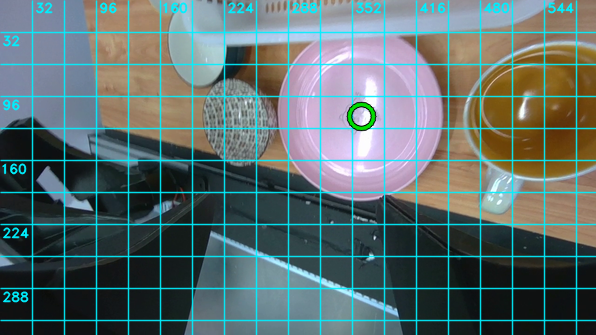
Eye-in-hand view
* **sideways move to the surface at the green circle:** 83 mm right.
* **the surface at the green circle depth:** 370 mm.
